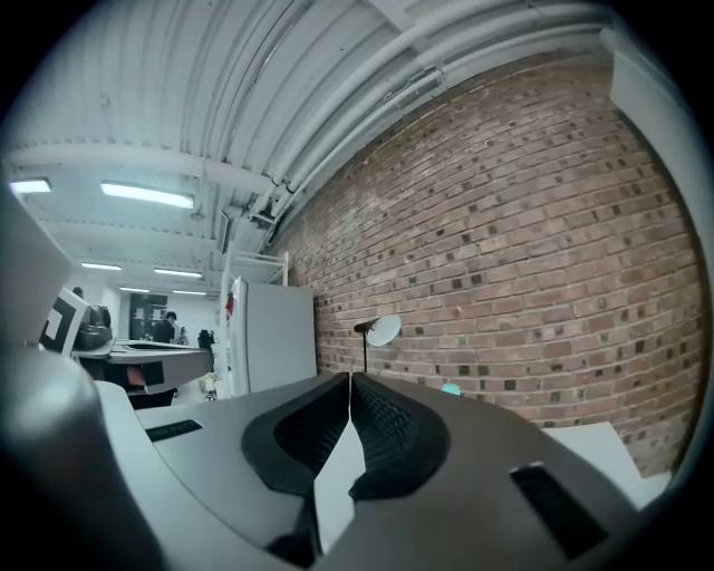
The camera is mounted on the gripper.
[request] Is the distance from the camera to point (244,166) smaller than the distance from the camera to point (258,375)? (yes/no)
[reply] no
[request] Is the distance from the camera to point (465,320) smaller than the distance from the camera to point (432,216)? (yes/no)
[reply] yes
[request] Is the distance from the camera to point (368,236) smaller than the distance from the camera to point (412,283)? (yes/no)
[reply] no
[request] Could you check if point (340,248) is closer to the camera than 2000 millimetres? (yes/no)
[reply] yes
